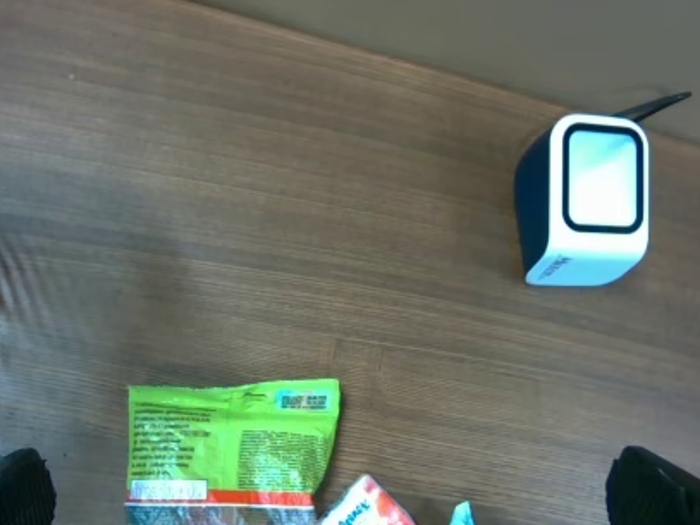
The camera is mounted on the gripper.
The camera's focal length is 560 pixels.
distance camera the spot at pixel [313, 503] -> That's 38.0 centimetres.
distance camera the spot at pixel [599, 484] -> That's 43.1 centimetres.
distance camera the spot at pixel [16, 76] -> That's 45.1 centimetres.
